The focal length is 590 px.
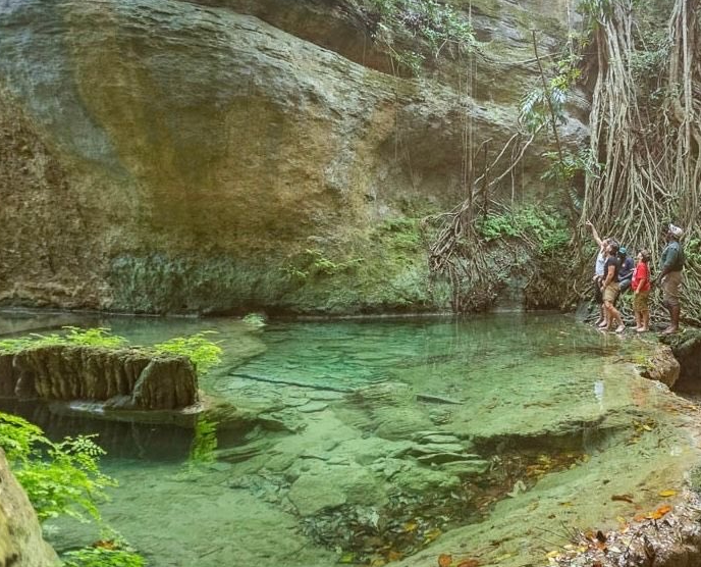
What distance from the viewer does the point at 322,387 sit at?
488 centimetres

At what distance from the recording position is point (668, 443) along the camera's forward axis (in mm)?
3169

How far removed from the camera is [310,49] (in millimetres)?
10394

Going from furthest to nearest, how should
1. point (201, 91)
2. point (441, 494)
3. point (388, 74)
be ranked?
point (388, 74)
point (201, 91)
point (441, 494)

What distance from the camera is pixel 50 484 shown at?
1995mm

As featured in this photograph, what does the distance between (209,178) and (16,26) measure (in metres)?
3.57

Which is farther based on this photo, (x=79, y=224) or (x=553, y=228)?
(x=553, y=228)

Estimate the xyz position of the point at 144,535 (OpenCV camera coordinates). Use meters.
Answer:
(-0.87, 1.06, 2.47)

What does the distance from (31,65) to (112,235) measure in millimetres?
2837

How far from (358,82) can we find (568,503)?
9.59 metres

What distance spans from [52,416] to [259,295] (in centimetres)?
598

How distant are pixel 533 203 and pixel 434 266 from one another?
10.6ft

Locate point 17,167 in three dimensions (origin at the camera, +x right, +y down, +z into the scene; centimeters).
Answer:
(-559, -194, 977)

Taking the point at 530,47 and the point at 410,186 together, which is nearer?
the point at 410,186

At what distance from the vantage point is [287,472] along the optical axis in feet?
10.4

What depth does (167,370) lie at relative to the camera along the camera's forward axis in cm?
416

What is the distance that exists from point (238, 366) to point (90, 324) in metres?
4.01

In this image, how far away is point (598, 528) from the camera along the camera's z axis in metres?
2.19

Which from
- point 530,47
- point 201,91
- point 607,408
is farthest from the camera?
point 530,47

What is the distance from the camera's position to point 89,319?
9059 millimetres

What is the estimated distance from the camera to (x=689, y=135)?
10296 millimetres

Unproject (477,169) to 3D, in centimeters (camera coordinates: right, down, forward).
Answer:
(266, -239, 1234)
